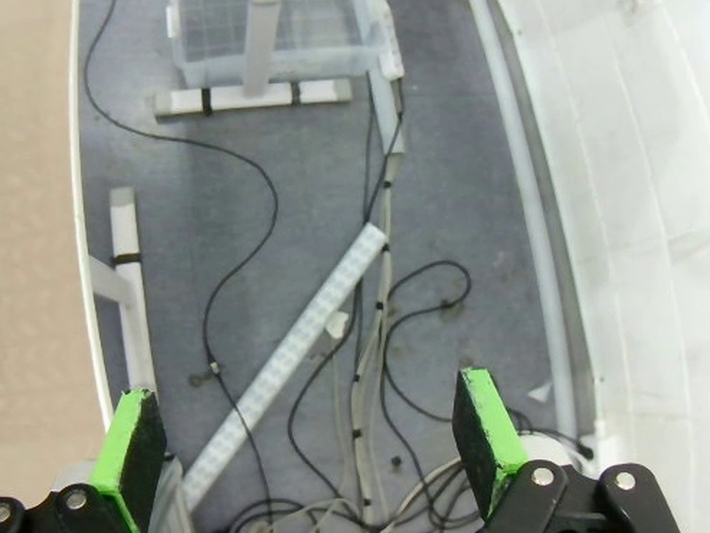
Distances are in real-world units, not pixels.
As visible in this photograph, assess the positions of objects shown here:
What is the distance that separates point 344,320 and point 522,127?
2.428 feet

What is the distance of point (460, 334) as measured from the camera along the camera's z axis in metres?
1.300

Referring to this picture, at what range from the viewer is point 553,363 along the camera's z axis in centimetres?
134.1

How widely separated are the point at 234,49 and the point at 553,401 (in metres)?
1.276

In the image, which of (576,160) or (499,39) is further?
(499,39)

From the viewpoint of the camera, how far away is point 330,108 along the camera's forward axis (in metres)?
1.304

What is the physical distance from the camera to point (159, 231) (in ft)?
3.856

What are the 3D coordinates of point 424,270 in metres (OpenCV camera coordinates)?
(0.174, 0.009, 1.304)

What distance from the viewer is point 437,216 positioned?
1331 mm

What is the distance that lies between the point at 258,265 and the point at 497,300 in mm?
619

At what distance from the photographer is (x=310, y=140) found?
128.2 cm

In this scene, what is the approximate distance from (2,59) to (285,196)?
36.86 inches

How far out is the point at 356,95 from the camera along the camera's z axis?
132.7 cm

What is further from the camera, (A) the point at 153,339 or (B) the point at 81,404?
(A) the point at 153,339

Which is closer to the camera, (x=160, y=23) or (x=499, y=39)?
(x=160, y=23)

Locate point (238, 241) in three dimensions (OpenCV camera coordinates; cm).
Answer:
(-27.5, -5.9, 121.2)

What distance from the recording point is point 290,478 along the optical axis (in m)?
1.165
